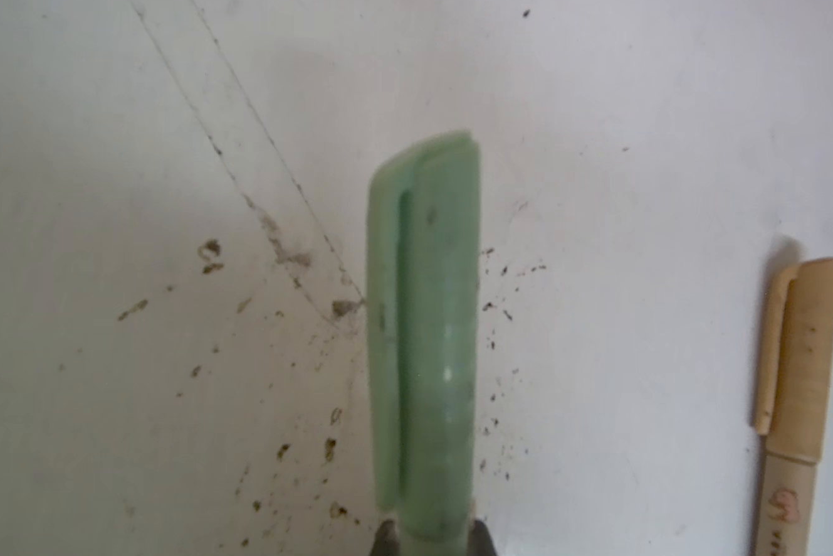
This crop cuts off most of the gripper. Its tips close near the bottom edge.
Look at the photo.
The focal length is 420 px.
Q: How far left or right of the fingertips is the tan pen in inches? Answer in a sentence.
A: Taken left-right from the claw, the tan pen is located 4.4 inches to the right.
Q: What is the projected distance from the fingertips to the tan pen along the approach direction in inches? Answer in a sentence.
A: The forward offset of the tan pen from the gripper's fingertips along the tool axis is 2.0 inches.
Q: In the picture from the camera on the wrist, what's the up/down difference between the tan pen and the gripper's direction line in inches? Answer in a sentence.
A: To line the gripper up with the tan pen in its own frame, it must move 1.4 inches up.
